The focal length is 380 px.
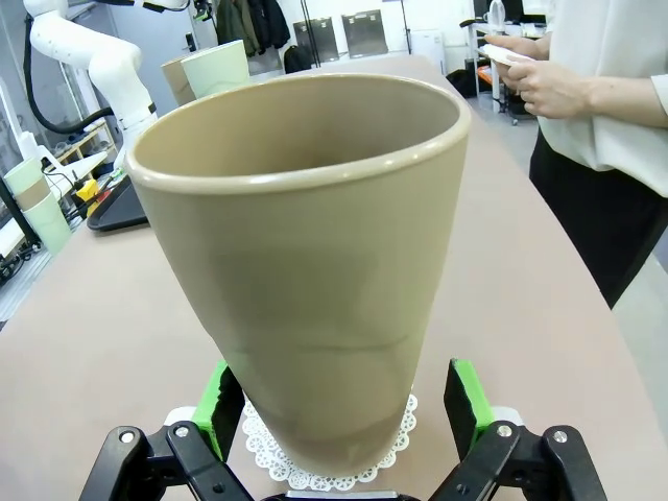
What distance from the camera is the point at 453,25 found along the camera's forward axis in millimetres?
3458

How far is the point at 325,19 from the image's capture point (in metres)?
3.516

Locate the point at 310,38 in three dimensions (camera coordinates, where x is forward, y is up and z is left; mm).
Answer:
(3624, 2470, 274)

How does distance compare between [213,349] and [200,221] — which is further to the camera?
[213,349]

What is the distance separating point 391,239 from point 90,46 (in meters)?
1.034

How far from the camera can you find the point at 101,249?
40.0cm

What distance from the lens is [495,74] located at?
2.588 meters

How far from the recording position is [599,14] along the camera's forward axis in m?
0.331

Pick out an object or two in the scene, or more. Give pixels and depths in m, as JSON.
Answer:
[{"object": "coaster", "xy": [303, 480], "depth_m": 0.167}, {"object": "cup", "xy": [314, 252], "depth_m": 0.065}]

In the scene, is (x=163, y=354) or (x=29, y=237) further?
(x=29, y=237)

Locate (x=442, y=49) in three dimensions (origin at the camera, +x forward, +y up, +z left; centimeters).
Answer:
(354.4, 233.1, -116.0)

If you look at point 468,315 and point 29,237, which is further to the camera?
point 29,237

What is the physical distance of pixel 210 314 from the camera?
0.285 ft

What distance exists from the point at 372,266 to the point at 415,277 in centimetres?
1.5

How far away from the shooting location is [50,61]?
247.7cm

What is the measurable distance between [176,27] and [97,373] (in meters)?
4.276

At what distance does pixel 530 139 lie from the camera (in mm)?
2264

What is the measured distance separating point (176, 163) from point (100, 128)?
382.3cm
